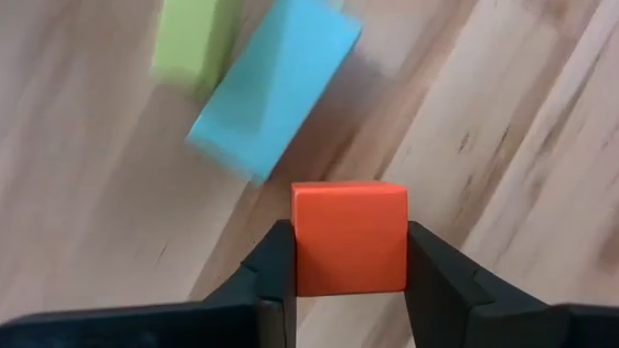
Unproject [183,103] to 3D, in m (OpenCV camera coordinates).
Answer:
(-0.045, -0.025, 0.131)

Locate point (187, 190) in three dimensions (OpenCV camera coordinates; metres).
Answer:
(-0.045, 0.006, 0.134)

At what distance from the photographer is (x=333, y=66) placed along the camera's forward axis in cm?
11.8

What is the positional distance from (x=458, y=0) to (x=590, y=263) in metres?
0.125

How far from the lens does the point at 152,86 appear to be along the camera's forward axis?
0.130 m

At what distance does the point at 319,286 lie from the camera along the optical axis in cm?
9.2

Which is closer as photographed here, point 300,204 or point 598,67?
point 300,204

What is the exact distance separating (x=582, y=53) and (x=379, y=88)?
8.6cm

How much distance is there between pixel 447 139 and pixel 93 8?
5.35 inches

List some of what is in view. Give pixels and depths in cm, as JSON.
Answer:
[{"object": "light blue bar", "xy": [276, 94], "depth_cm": 11.8}, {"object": "red-orange cube", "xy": [349, 238], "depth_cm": 9.2}, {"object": "yellow-green bar", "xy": [198, 28], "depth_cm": 10.2}]

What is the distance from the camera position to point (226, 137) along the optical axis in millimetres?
118

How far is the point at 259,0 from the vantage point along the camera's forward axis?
0.130 m

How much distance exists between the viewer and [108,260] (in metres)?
0.134

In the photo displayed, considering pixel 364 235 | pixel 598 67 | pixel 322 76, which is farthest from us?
pixel 598 67

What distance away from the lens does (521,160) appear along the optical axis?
142mm

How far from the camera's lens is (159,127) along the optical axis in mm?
131

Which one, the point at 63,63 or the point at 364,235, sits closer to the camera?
the point at 364,235

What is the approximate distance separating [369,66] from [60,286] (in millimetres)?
140
